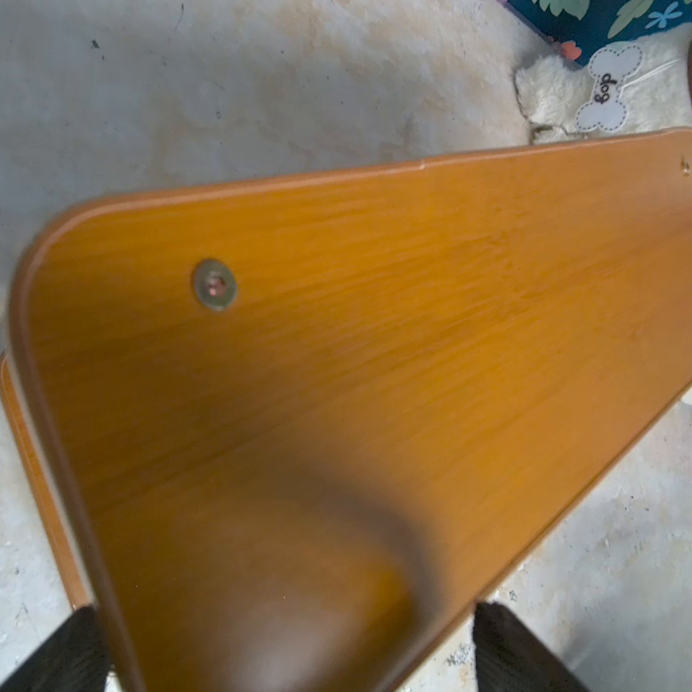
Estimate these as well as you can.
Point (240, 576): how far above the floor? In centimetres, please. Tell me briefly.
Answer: Relative to the floor, the height of point (240, 576) is 14.5 centimeters.
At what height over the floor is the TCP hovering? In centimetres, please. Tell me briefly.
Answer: The tool tip's height over the floor is 13.4 centimeters.
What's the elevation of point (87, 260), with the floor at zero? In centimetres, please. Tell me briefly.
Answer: Measured up from the floor, point (87, 260) is at 14.6 centimeters.
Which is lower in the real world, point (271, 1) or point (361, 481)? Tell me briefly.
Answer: Of point (271, 1) and point (361, 481), point (271, 1) is lower.
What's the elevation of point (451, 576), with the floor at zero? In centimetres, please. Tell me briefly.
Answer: Measured up from the floor, point (451, 576) is at 14.5 centimeters.
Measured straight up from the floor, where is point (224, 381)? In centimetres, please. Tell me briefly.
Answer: Point (224, 381) is 14.5 centimeters above the floor.
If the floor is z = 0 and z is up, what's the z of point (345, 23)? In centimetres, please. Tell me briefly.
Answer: Relative to the floor, the height of point (345, 23) is 0.0 centimeters.
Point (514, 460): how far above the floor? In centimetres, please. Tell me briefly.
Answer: Point (514, 460) is 14.5 centimeters above the floor.
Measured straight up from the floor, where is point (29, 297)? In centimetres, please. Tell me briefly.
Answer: Point (29, 297) is 14.6 centimeters above the floor.
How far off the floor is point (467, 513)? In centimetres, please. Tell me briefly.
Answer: Relative to the floor, the height of point (467, 513) is 14.5 centimeters.
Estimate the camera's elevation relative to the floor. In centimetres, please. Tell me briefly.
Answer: The camera is 21.7 centimeters above the floor.
